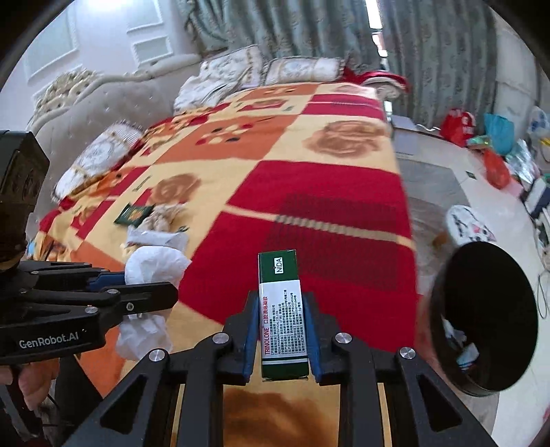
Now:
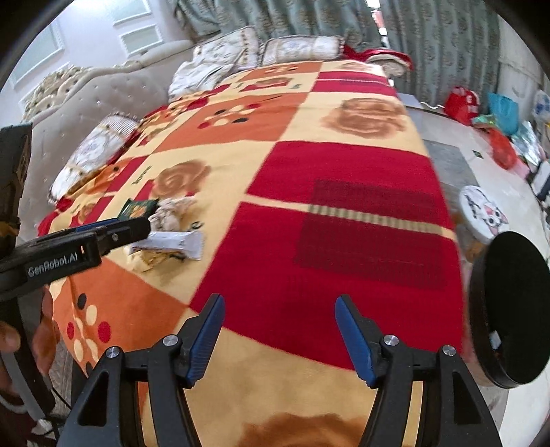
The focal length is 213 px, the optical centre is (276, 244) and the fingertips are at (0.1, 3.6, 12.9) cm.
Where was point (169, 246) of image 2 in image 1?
[158, 243]
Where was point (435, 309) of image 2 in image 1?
[386, 308]
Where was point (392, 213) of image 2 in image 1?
[354, 223]
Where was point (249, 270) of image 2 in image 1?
[221, 267]
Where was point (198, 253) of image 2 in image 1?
[181, 251]
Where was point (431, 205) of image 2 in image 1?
[392, 216]
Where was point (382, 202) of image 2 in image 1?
[345, 214]
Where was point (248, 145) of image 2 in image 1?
[235, 162]
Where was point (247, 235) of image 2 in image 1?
[223, 238]
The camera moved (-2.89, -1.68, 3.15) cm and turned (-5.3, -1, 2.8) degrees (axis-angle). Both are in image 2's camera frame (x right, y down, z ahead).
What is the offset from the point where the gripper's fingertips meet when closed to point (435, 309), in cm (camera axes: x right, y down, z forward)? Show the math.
Match in image 1: (386, 308)
Lens distortion: too large to triangulate
Estimated depth ≈ 12.9 cm
Right of the camera ≈ 12.6 cm
Down from the camera ≈ 5.2 cm
Offset = (right, down, depth) - fingertips = (12.6, 5.2, 12.9) - (0.1, 3.6, 12.9) = (12.5, 1.6, 0.0) cm
Between the fingers? no
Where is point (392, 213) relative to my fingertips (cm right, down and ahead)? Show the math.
Match in image 1: (354, 223)
Lens distortion: too large to triangulate
Estimated depth ≈ 18.5 cm
Right of the camera ≈ 11.4 cm
Down from the camera ≈ -3.1 cm
Offset = (right, down, depth) - fingertips = (11.4, -3.1, 18.5) - (0.1, 3.6, 12.9) = (11.3, -6.7, 5.6) cm
Between the fingers? no
